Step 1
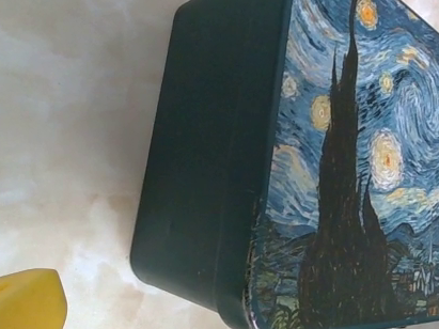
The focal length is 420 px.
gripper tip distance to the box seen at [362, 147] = 7.0 cm
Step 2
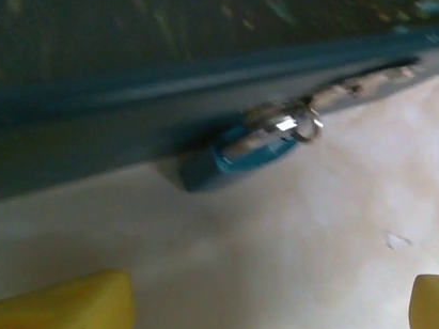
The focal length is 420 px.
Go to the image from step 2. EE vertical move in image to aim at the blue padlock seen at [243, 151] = up
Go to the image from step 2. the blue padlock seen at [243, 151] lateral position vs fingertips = left: 0.7 cm
